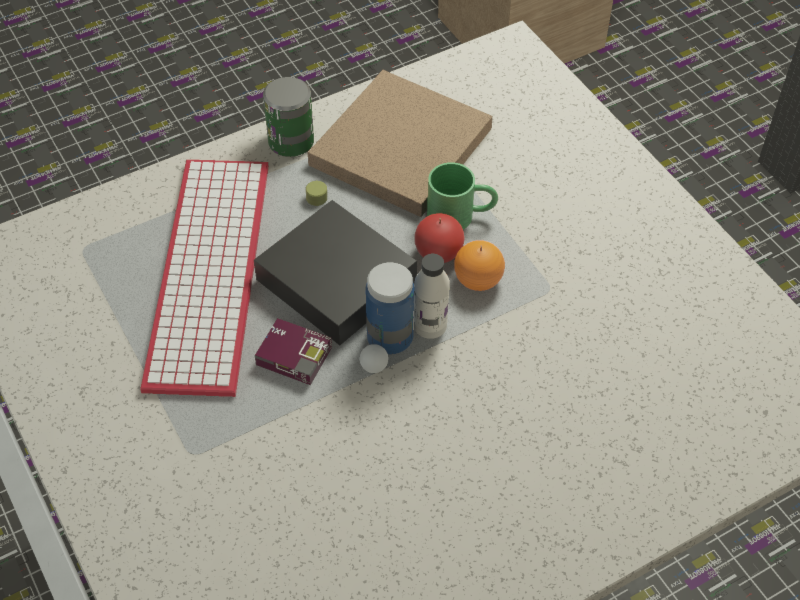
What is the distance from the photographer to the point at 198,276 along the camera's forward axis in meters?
1.82

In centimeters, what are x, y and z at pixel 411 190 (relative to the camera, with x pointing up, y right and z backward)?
(16.7, 1.8, -190.6)

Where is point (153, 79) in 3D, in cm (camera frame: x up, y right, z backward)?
(61.0, -68.2, -345.4)

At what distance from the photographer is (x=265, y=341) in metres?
1.74

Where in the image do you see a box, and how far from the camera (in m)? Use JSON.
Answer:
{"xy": [328, 269], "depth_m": 1.790}

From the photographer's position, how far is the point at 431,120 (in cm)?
199.9

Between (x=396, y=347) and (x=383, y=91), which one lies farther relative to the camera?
(x=383, y=91)

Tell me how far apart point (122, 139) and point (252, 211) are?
153.3 cm

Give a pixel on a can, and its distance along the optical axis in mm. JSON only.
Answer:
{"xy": [288, 116], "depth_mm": 1916}

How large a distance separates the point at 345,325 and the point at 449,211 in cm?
25.2

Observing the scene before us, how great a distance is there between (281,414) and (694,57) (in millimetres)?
2239

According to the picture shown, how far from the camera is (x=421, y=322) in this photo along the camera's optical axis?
1.75 m

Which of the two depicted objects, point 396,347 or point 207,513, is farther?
point 396,347

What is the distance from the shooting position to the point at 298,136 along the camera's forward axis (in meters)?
1.96

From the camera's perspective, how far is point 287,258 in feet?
5.91

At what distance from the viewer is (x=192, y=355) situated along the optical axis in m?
1.74

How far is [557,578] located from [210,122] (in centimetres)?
210.0

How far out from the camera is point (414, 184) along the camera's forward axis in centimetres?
191.4

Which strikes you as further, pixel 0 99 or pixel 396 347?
pixel 0 99
